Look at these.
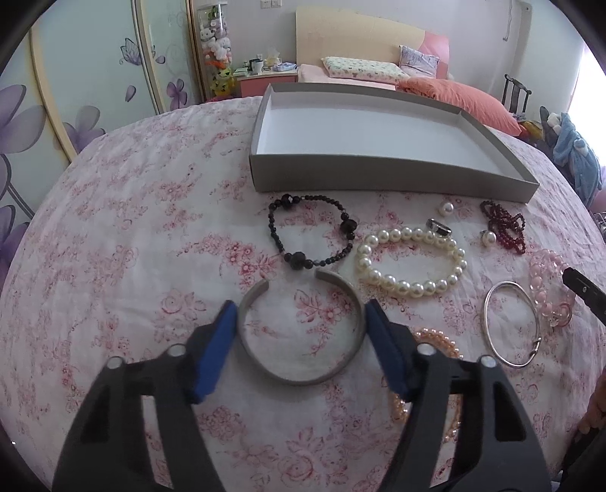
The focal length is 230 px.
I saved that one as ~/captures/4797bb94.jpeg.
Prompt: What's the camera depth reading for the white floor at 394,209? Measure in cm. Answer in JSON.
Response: {"estimate_cm": 16.9}

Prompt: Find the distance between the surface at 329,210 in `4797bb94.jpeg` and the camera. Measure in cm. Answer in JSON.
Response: {"estimate_cm": 16.7}

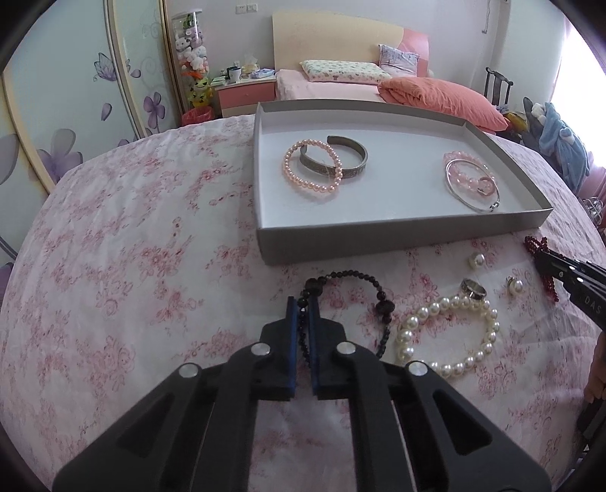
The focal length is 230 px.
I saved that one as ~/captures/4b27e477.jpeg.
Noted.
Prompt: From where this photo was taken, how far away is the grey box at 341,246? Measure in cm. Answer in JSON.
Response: {"estimate_cm": 13.6}

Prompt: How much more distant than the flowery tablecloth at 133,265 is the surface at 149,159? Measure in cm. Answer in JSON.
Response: {"estimate_cm": 9.2}

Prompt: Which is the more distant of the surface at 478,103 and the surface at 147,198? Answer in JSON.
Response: {"estimate": "surface at 478,103"}

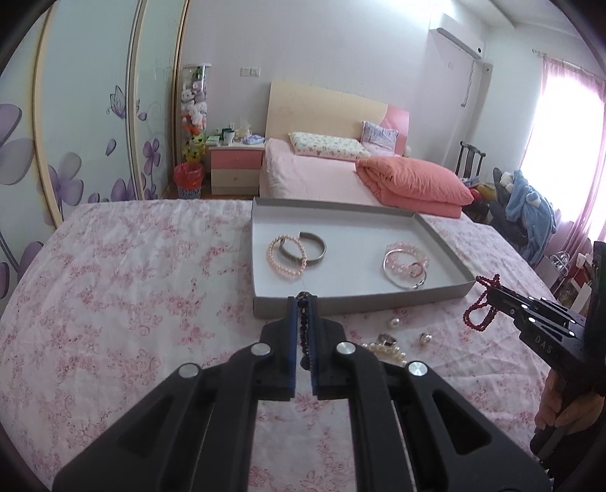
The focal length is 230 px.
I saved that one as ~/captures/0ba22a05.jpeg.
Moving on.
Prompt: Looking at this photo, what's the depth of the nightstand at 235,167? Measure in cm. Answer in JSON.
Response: {"estimate_cm": 180.8}

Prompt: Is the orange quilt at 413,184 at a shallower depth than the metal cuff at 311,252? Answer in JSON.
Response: {"estimate": false}

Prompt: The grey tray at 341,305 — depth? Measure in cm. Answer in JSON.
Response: {"estimate_cm": 23.6}

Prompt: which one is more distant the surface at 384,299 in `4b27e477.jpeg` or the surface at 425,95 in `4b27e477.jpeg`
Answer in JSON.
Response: {"estimate": "surface at 425,95 in `4b27e477.jpeg`"}

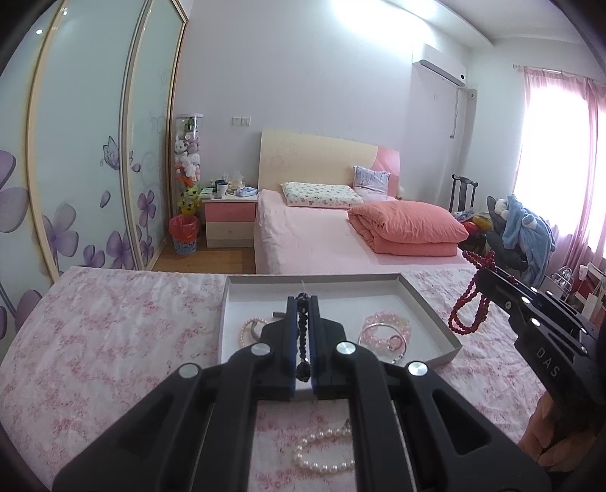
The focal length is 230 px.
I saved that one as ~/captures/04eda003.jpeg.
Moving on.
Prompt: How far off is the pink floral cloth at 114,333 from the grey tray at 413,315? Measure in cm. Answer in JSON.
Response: {"estimate_cm": 48.9}

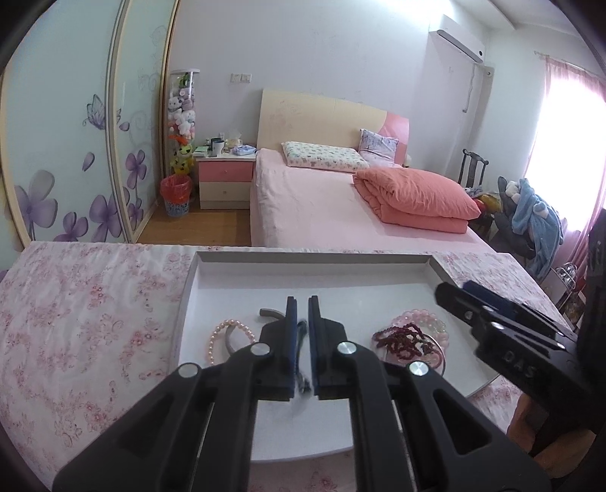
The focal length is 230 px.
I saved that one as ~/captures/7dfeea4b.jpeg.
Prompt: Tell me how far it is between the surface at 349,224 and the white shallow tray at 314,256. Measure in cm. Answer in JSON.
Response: {"estimate_cm": 82.5}

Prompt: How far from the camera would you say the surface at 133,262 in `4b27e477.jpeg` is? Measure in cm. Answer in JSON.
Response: {"estimate_cm": 14.4}

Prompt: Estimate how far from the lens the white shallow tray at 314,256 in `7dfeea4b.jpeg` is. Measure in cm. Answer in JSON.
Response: {"estimate_cm": 27.5}

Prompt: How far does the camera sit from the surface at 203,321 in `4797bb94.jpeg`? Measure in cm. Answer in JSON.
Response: {"estimate_cm": 11.8}

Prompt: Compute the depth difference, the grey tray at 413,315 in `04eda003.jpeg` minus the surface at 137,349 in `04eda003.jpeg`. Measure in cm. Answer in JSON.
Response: {"estimate_cm": 13.4}

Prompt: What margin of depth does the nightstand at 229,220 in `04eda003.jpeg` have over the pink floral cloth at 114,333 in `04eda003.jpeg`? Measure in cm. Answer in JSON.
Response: {"estimate_cm": 165.1}

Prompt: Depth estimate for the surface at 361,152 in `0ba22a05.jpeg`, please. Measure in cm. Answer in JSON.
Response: {"estimate_cm": 177.9}

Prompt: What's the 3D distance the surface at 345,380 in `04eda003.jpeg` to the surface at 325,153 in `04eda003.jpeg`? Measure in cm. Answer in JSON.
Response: {"estimate_cm": 224.8}

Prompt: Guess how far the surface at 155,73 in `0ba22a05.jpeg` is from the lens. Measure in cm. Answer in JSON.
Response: {"estimate_cm": 105.0}

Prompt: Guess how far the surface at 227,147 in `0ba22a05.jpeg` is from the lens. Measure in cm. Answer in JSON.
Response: {"estimate_cm": 169.0}

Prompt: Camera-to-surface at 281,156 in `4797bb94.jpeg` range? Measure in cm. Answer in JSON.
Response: {"estimate_cm": 14.9}

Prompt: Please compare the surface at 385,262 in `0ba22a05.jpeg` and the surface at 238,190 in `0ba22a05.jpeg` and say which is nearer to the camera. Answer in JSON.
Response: {"estimate": "surface at 385,262 in `0ba22a05.jpeg`"}

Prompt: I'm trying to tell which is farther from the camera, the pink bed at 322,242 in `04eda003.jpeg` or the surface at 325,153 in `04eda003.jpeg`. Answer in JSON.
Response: {"estimate": "surface at 325,153 in `04eda003.jpeg`"}

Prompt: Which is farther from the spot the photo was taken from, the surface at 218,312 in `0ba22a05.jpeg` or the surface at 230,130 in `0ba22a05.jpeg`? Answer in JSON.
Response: {"estimate": "surface at 230,130 in `0ba22a05.jpeg`"}

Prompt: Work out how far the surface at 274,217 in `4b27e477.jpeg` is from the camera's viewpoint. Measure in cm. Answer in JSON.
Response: {"estimate_cm": 16.6}

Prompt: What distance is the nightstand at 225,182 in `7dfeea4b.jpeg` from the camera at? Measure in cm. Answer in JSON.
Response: {"estimate_cm": 171.5}

